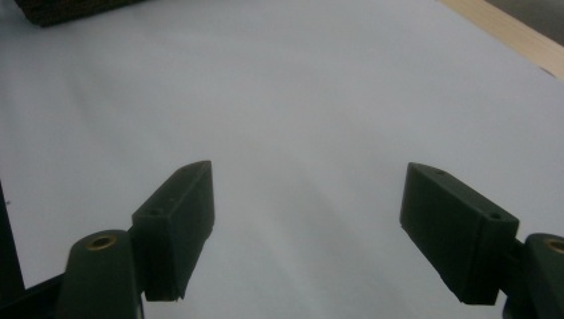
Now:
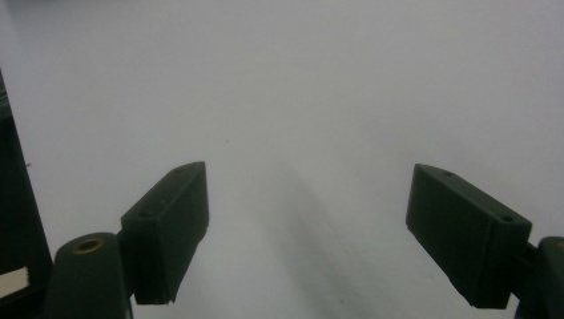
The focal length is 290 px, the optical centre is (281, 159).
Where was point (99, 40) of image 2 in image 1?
[81, 80]
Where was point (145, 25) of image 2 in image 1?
[127, 68]
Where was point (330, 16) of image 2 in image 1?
[297, 71]
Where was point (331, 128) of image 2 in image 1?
[288, 181]
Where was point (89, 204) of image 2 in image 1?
[66, 245]
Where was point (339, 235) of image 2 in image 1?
[285, 282]
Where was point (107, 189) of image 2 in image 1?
[83, 231]
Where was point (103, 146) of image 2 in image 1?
[81, 189]
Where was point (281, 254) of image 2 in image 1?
[234, 297]
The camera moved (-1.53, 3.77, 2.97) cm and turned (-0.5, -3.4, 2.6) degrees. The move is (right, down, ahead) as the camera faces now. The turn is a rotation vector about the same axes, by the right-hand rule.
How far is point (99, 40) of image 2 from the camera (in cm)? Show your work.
Same point in image 1: (81, 80)
Lens distortion: small
With the camera's turn undone = (81, 80) rotated by (0.5, 3.4, -2.6) degrees = (102, 89)
Shift in y = 89 - 40 = 49 px
Pixels from centre = 89 - 159 = -70 px
Depth = (focal length * move down - pixels from centre * move ahead) / shift = (290 * 3.77 - (-70) * 2.97) / 49 = (1093.3 - (-207.9)) / 49 = 1301.2 / 49 = 26.6 cm
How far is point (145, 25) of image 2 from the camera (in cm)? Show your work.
Same point in image 1: (127, 68)
Lens distortion: small
With the camera's turn undone = (127, 68) rotated by (0.5, 3.4, -2.6) degrees = (144, 74)
Shift in y = 74 - 25 = 49 px
Pixels from centre = 74 - 159 = -85 px
Depth = (focal length * move down - pixels from centre * move ahead) / shift = (290 * 3.77 - (-85) * 2.97) / 49 = (1093.3 - (-252.45)) / 49 = 1345.75 / 49 = 27.5 cm
